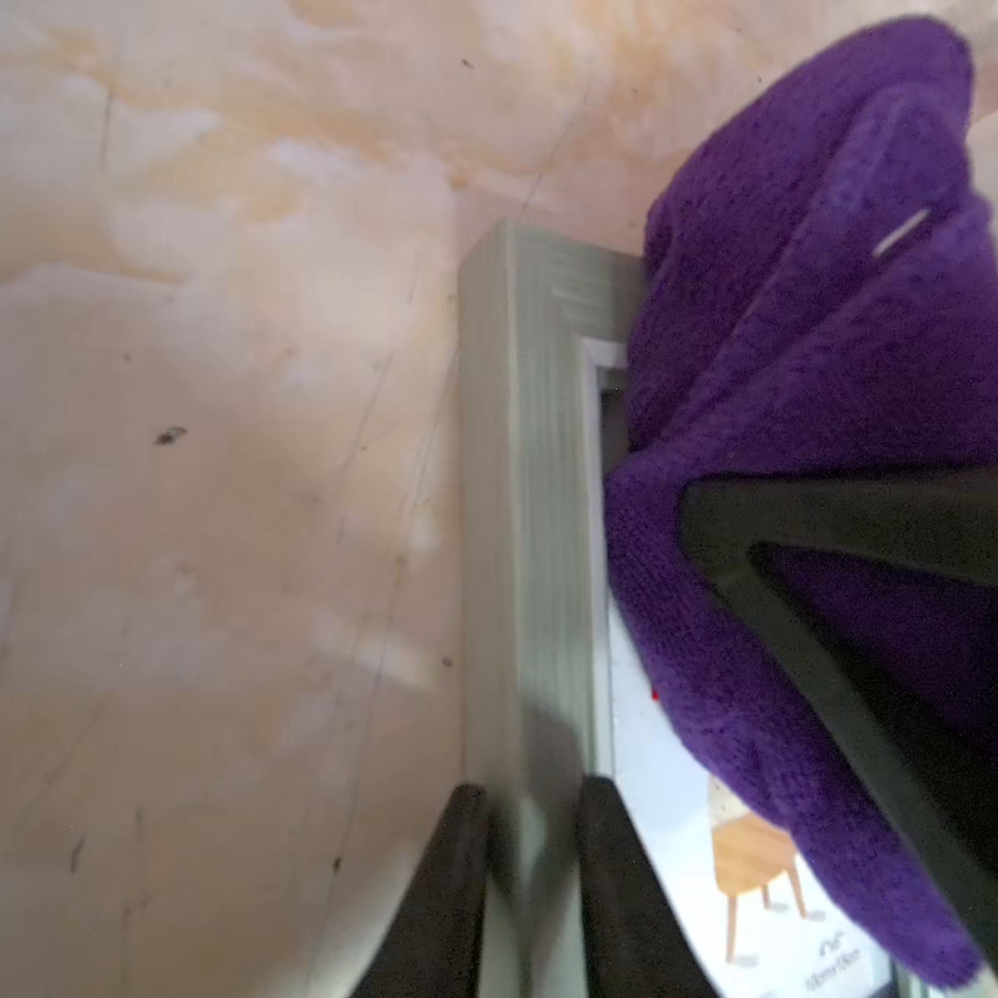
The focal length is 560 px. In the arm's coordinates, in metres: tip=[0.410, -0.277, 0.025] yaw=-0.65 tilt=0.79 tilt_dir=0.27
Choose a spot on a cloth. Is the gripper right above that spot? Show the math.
Cloth: pixel (801, 389)
Going straight down, the gripper lands at: (523, 807)
Offset right in the picture: about 0.023 m
Offset up in the picture: about 0.062 m
Picture right, in the arm's axes = (cos(yaw), sin(yaw)) = (cos(-0.65), sin(-0.65)) = (0.796, -0.605)
Picture up, in the arm's axes = (-sin(yaw), cos(yaw)) = (0.605, 0.796)
Move = offset right * picture right + offset up * picture up = 0.023 * (0.796, -0.605) + 0.062 * (0.605, 0.796) = (0.056, 0.035) m
Goal = tip + move = (0.410, -0.277) + (0.056, 0.035) = (0.466, -0.242) m
Length of the move = sqrt(0.056^2 + 0.035^2) = 0.066 m
Lined up (within 0.02 m)? 0.066 >= 0.02, so no
